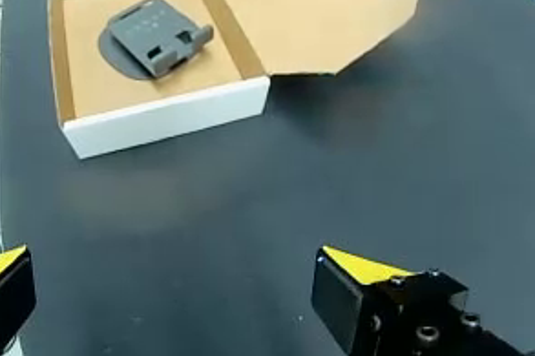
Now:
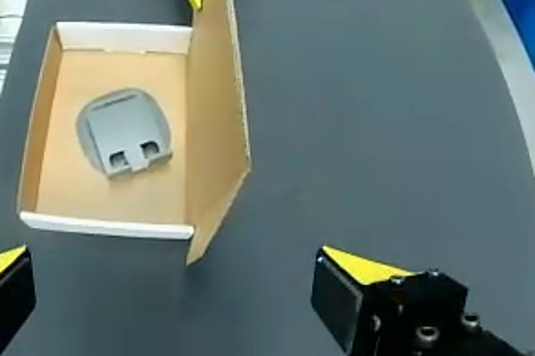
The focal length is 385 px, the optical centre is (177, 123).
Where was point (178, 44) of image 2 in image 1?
out of view
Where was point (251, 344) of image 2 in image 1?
[390, 203]
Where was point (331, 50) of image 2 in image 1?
out of view
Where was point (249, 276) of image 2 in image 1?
[350, 131]
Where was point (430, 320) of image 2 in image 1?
on the gripper
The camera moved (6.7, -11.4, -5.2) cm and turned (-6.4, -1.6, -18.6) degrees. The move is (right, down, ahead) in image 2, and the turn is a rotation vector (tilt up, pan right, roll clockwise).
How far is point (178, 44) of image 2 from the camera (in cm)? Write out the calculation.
In image 1: out of view, so can't triangulate
Depth ≈ 39.3 cm
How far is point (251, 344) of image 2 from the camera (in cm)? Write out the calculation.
In image 1: (390, 203)
Lens distortion: too large to triangulate
Depth ≈ 28.2 cm
